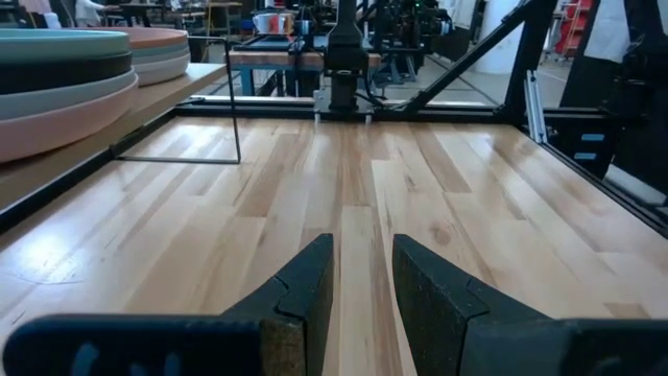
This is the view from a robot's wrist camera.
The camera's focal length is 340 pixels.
the pink plate @ x=36, y=134 horizontal side vs hand: left
hand lateral shift for the peach plate @ x=140, y=40 (centimetres; count right as positive): -19.3
gripper-frame in-plane gripper move to the black plate @ x=33, y=76 (centimetres; use signs: + is right and up): (-15.1, 5.2)
remaining stroke from the gripper tips to the pink plate @ x=36, y=134 (centimetres): 6.6
the grey-blue plate @ x=28, y=45 sideways distance from gripper (centimetres; count right as positive): -15.1
end effector to the black plate @ x=33, y=76 axial (centimetres): 6.7
range to the white plate @ x=26, y=103 from gripper tips (centimetres): 17.1
forward gap from fingertips along the gripper's pointing direction to the peach plate @ x=140, y=40 (centimetres): 24.2
